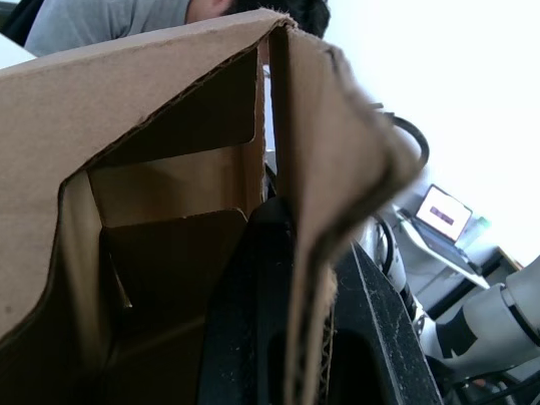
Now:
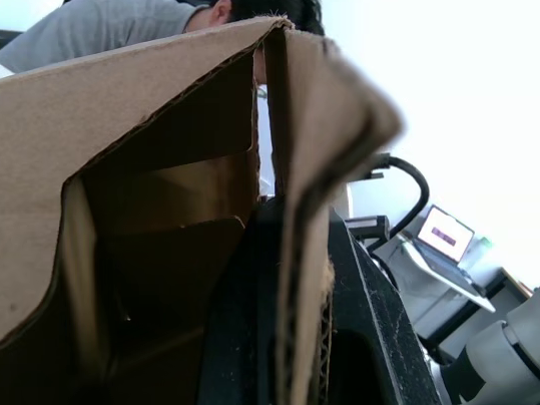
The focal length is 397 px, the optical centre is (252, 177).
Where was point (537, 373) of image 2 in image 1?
[530, 333]
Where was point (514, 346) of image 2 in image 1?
[510, 307]
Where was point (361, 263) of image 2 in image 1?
on the gripper
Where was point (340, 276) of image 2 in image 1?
on the gripper
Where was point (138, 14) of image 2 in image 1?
out of view
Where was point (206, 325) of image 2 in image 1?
on the gripper
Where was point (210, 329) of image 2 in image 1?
on the gripper
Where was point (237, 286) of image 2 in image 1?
on the gripper
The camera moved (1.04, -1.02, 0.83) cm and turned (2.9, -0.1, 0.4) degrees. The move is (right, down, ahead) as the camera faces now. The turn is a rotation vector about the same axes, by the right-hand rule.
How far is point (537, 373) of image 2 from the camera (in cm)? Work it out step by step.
Match in image 1: (530, 333)
Lens distortion: too large to triangulate
Depth: about 29.9 cm
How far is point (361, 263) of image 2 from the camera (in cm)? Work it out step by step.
Match in image 1: it moves with the camera, so can't triangulate
Depth: about 7.0 cm
